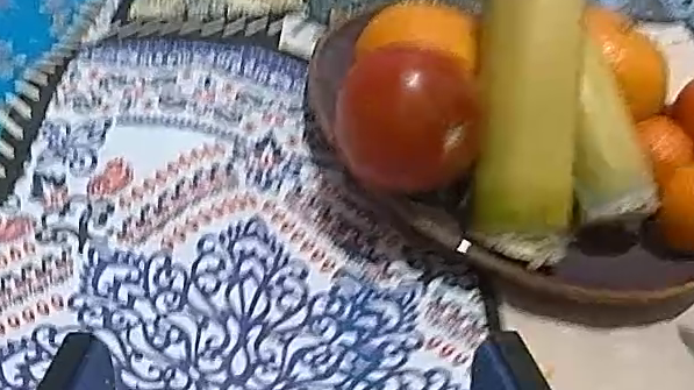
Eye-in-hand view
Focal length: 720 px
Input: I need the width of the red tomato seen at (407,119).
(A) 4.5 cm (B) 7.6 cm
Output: A
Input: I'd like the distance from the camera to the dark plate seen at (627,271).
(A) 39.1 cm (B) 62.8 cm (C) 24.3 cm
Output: C
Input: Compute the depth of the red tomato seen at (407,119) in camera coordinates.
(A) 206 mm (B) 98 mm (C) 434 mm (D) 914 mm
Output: A
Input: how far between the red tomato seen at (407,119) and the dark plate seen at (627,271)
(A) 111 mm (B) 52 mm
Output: A
